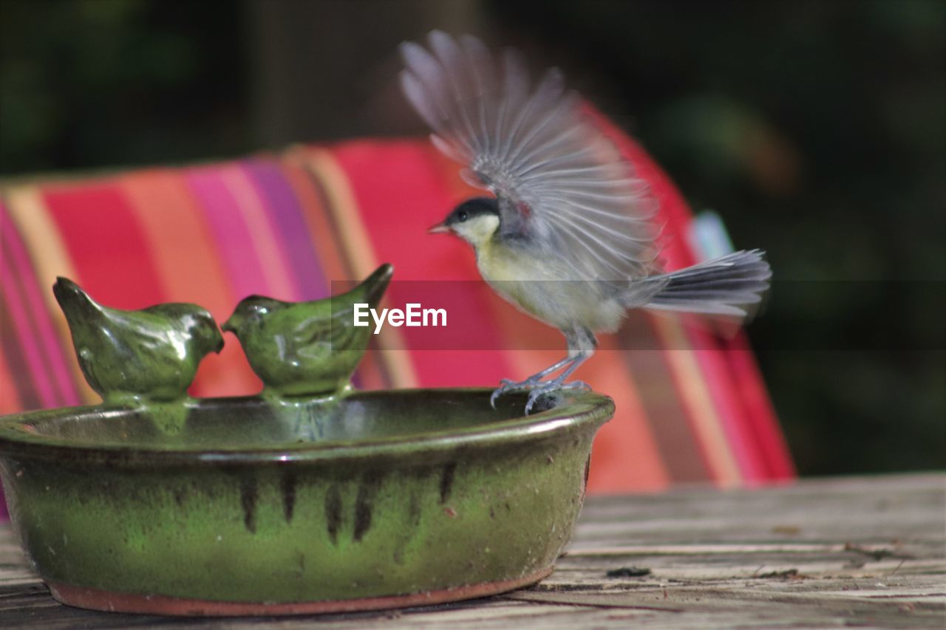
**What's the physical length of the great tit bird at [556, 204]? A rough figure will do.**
16 cm.

